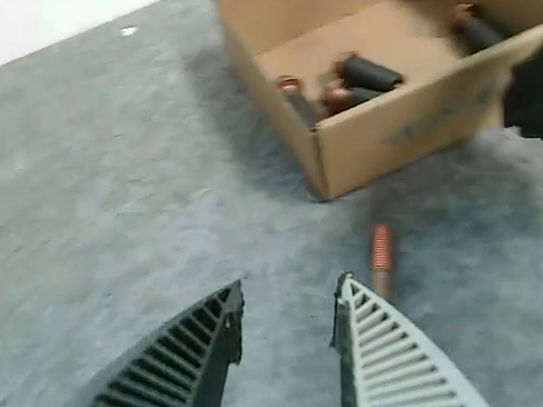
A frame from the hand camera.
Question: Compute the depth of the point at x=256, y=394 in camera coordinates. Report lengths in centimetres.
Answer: 20.9 centimetres

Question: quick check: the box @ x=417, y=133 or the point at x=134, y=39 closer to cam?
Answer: The box @ x=417, y=133

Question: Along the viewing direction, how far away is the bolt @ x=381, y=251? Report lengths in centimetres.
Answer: 23.4 centimetres

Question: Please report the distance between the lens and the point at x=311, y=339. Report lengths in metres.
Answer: 0.219 metres

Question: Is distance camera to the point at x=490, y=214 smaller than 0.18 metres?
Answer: No

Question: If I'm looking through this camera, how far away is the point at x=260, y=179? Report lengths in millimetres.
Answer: 287 millimetres

